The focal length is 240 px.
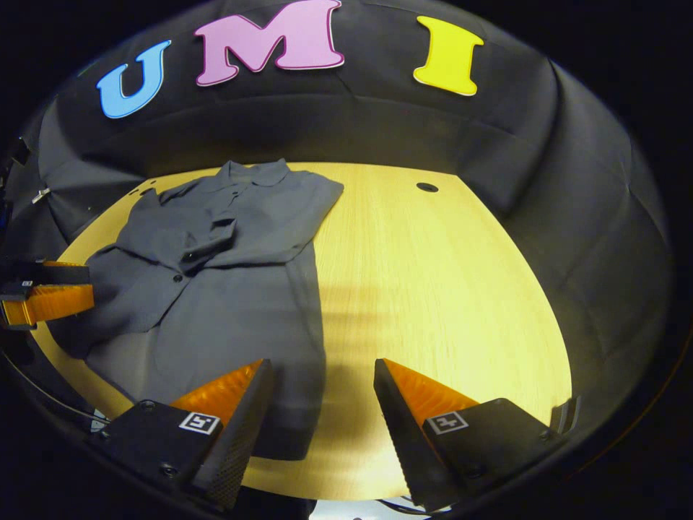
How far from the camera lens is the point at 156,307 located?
8.63 inches

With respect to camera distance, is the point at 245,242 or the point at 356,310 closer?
the point at 356,310

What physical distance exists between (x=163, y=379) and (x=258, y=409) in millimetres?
168

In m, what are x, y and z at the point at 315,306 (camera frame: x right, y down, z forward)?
(-0.033, 0.058, 0.248)

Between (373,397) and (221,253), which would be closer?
(373,397)

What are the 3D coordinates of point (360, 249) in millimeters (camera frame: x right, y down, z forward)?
(20, -17, 333)

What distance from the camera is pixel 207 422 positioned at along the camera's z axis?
55 mm

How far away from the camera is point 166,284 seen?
247mm

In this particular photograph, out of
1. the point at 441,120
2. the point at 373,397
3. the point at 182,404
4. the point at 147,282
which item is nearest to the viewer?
the point at 182,404

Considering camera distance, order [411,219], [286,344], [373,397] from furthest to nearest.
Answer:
1. [411,219]
2. [286,344]
3. [373,397]

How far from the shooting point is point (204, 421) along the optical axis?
55mm

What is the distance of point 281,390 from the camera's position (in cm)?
17.5

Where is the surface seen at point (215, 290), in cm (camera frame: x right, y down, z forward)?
(-16.2, 4.3, 25.3)

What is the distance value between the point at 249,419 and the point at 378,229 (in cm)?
34.4

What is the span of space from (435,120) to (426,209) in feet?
0.974

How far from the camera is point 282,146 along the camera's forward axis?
0.554m

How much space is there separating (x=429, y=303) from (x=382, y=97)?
51.9 centimetres

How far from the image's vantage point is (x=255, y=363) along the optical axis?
131mm

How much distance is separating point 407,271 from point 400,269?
10mm

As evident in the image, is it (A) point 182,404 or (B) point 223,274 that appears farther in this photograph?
(B) point 223,274

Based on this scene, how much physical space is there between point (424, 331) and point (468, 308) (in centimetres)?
7.6

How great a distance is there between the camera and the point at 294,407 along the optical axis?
0.163m

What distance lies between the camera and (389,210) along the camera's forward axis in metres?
0.425
